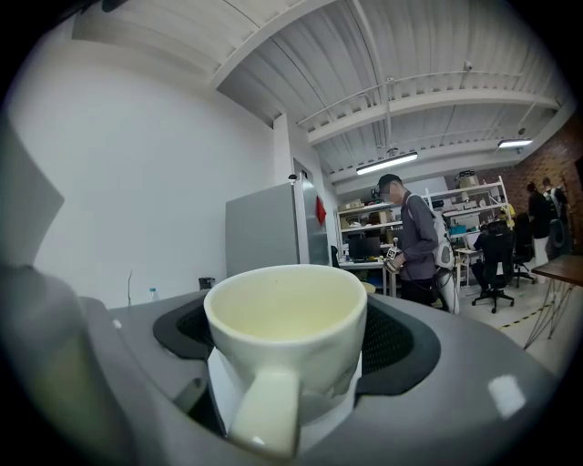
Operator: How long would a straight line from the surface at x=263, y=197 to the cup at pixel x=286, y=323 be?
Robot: approx. 26.3 inches
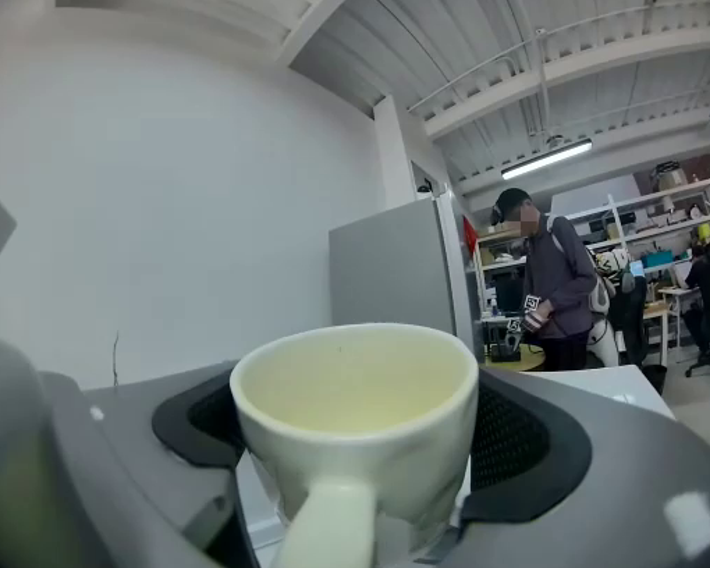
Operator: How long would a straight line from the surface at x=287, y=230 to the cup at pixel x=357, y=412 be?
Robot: approx. 35.4 inches
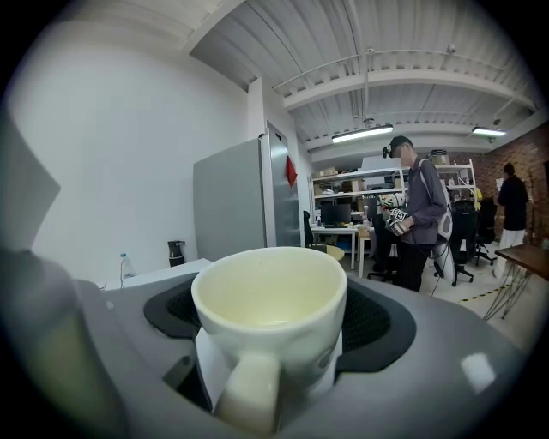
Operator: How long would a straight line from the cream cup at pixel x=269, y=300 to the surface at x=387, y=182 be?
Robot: approx. 141.8 inches
